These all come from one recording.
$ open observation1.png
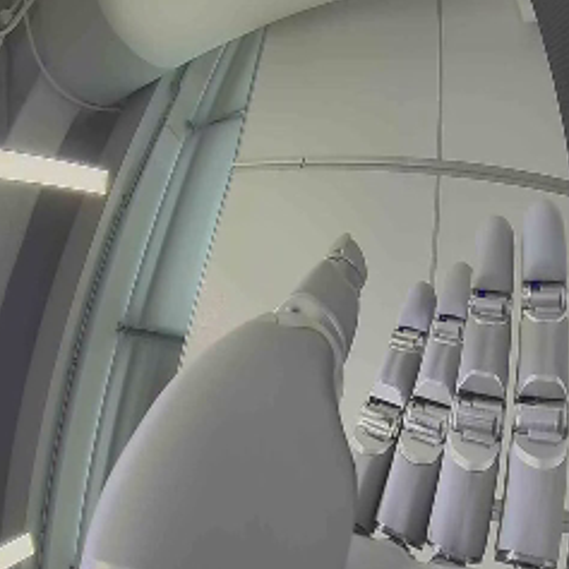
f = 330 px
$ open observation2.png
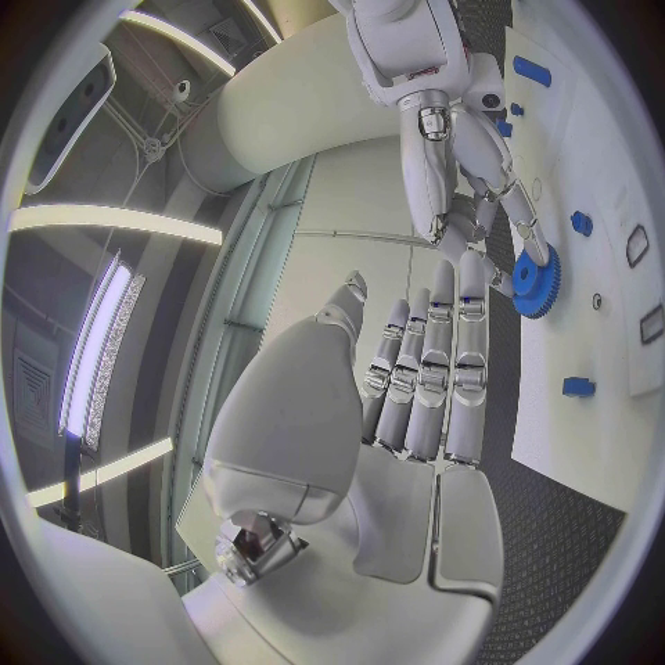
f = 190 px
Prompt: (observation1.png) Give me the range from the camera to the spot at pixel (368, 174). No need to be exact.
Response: 1.2 m

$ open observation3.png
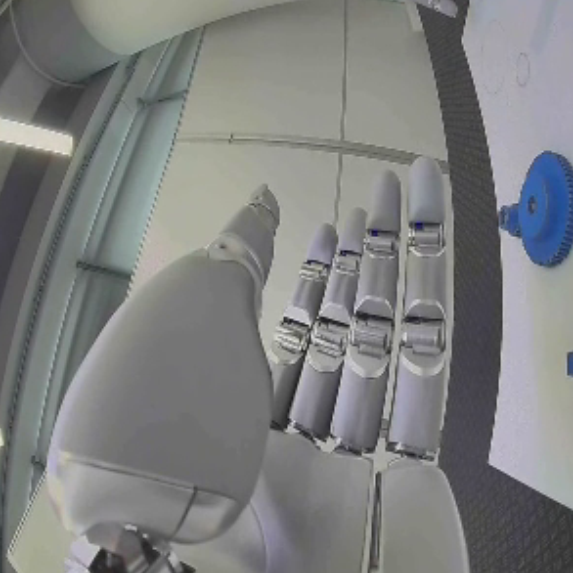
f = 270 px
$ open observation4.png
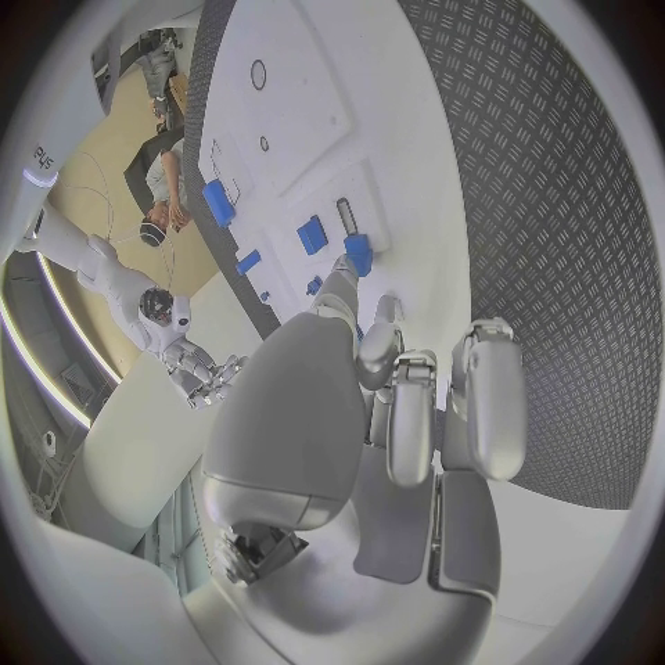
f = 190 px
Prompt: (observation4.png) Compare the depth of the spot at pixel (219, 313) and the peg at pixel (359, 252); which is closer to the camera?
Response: the peg at pixel (359, 252)

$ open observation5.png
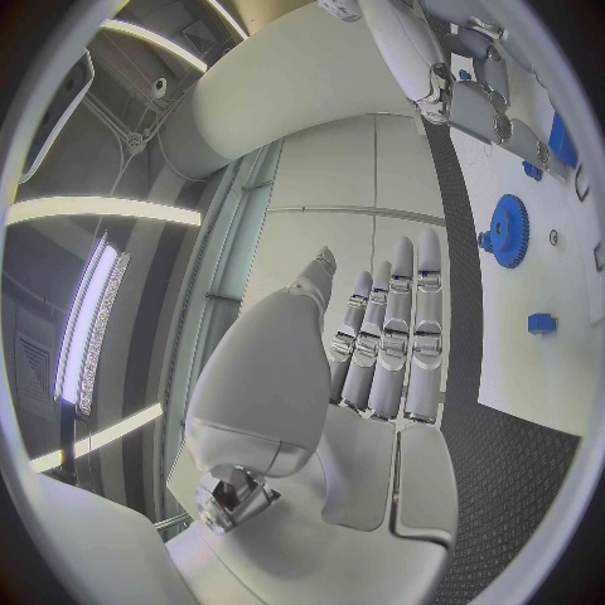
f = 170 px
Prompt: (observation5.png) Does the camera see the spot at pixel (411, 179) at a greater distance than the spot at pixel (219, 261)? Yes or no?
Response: no

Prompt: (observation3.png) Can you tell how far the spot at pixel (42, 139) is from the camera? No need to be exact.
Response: 1.0 m

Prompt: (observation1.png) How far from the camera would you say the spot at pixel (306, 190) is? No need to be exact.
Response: 1.3 m

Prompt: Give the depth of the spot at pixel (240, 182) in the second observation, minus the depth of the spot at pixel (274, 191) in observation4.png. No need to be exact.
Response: 1.5 m

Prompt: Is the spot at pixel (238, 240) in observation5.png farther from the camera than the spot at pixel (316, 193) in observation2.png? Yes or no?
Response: yes

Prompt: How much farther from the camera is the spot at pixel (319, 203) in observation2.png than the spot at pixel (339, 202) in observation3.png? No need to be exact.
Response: 0.3 m

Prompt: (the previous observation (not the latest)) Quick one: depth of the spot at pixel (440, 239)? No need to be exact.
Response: 0.1 m

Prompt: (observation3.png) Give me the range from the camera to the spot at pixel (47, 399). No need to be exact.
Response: 1.3 m

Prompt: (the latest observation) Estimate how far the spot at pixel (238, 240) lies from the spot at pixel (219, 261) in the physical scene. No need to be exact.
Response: 0.3 m

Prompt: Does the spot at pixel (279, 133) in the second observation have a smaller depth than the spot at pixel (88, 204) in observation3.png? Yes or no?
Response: yes

